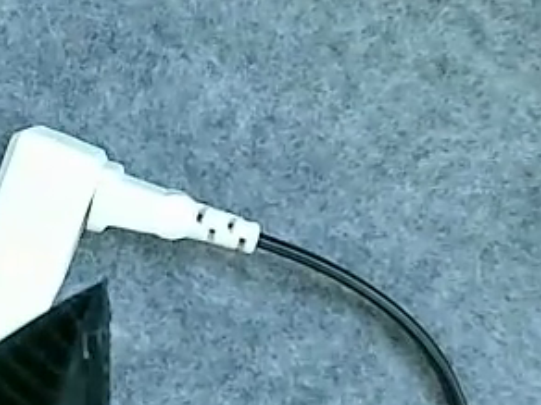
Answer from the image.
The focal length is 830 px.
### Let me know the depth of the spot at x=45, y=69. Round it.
0.19 m

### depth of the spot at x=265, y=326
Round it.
0.20 m

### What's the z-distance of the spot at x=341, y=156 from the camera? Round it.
0.20 m

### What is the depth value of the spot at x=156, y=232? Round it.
0.18 m

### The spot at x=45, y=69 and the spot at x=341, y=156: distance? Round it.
0.07 m

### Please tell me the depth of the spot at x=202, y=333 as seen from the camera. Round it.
0.20 m

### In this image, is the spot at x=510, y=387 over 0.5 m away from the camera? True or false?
false

